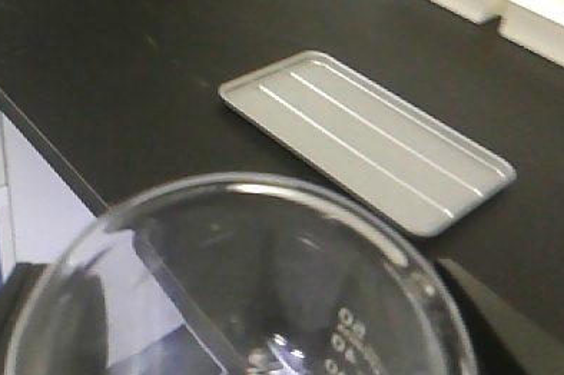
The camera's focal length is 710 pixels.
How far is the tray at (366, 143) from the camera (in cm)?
68.8
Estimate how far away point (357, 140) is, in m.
0.662
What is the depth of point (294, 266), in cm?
11.8
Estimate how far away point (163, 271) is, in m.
0.118
